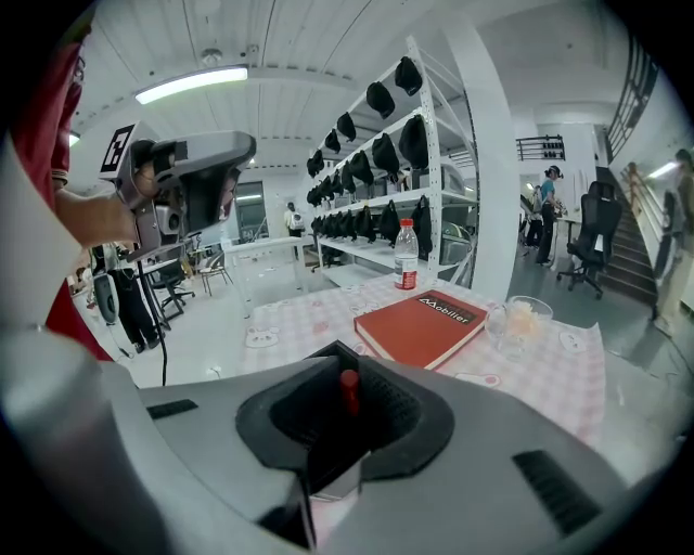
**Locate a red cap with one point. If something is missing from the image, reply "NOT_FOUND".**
(x=349, y=390)

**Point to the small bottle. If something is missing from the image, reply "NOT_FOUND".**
(x=406, y=255)

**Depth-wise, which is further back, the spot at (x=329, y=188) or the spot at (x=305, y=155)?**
the spot at (x=305, y=155)

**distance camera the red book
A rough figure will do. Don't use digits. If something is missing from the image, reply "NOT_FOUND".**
eleven inches

